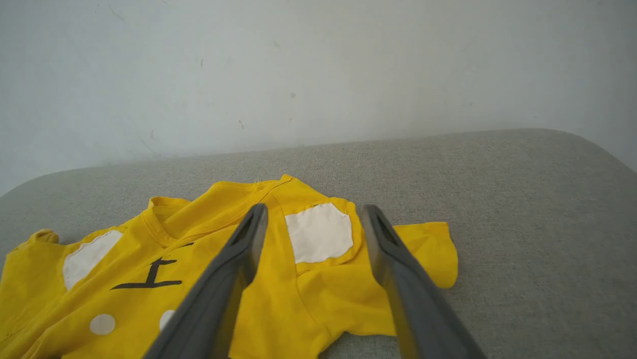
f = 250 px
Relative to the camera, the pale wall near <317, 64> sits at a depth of 43 cm.
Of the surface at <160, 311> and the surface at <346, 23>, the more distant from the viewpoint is the surface at <346, 23>.
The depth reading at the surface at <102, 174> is 44 cm.
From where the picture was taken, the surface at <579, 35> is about 35 cm away.
